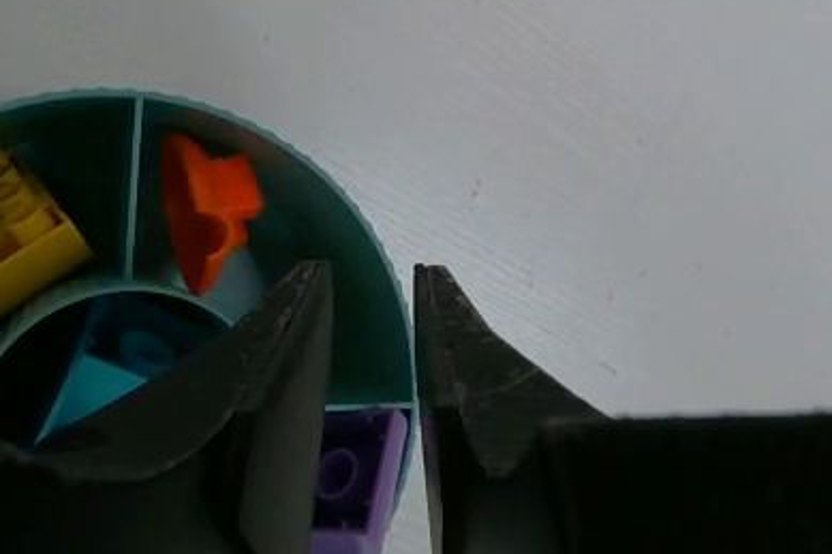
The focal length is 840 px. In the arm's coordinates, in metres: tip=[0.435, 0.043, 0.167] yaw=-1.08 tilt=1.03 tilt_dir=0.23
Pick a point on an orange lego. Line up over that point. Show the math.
Orange lego: at (210, 193)
Going straight down, the gripper lands at: (206, 273)
Offset right in the picture ~ -0.017 m
Offset up in the picture ~ 0.019 m
Picture right, in the arm's axes = (cos(yaw), sin(yaw)) = (cos(-1.08), sin(-1.08)) = (0.471, -0.882)
Picture up, in the arm's axes = (-sin(yaw), cos(yaw)) = (0.882, 0.471)
Move = offset right * picture right + offset up * picture up = -0.017 * (0.471, -0.882) + 0.019 * (0.882, 0.471) = (0.009, 0.024) m
Goal = tip + move = (0.435, 0.043) + (0.009, 0.024) = (0.444, 0.067) m
Length of the move = sqrt(0.009**2 + 0.024**2) = 0.026 m
Lined up already (within 0.02 m)? 0.026 >= 0.02, so no
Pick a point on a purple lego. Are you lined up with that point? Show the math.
Purple lego: at (362, 443)
Going straight down, the gripper lands at: (206, 273)
Offset right in the picture ~ 0.023 m
Offset up in the picture ~ -0.042 m
Picture right, in the arm's axes = (cos(yaw), sin(yaw)) = (cos(-1.08), sin(-1.08)) = (0.471, -0.882)
Picture up, in the arm's axes = (-sin(yaw), cos(yaw)) = (0.882, 0.471)
Move = offset right * picture right + offset up * picture up = 0.023 * (0.471, -0.882) + (-0.042) * (0.882, 0.471) = (-0.026, -0.040) m
Goal = tip + move = (0.435, 0.043) + (-0.026, -0.040) = (0.409, 0.003) m
Length of the move = sqrt((-0.026)**2 + (-0.040)**2) = 0.048 m
Lined up (within 0.02 m)? 0.048 >= 0.02, so no
